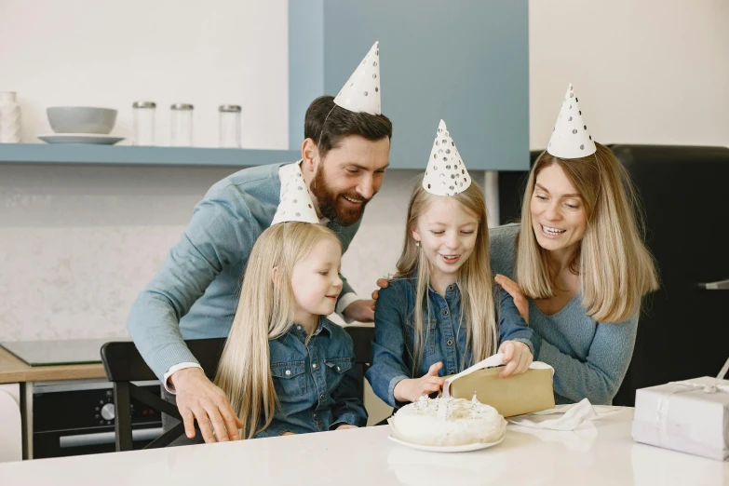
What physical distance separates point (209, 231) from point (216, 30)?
111 centimetres

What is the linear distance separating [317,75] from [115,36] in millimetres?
641

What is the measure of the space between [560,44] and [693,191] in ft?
2.76

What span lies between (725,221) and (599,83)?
0.82 m

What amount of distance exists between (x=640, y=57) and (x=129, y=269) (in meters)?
2.09

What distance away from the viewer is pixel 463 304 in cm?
171

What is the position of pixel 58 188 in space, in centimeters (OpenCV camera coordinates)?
(-92, -16, 248)

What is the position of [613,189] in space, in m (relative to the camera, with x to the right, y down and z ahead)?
(0.51, -0.11, 1.68)

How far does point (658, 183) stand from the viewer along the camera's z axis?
8.23ft

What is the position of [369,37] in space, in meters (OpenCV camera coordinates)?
(0.01, -0.60, 2.41)

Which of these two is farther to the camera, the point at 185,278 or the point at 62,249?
the point at 62,249

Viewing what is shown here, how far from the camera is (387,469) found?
1.07m

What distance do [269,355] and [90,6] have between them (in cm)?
145

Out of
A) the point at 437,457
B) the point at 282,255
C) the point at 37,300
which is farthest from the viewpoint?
the point at 37,300

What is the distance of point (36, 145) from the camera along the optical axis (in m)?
2.19

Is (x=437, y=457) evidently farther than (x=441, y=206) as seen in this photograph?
No

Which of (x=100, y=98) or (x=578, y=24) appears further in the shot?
(x=578, y=24)

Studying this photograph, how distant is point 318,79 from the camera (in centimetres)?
239

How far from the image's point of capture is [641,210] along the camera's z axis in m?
2.47

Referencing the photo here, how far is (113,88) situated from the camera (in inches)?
98.4

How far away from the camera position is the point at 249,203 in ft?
5.94

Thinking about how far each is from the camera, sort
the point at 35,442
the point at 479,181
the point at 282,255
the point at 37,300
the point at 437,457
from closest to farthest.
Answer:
1. the point at 437,457
2. the point at 282,255
3. the point at 35,442
4. the point at 37,300
5. the point at 479,181

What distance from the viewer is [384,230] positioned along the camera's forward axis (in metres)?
2.85
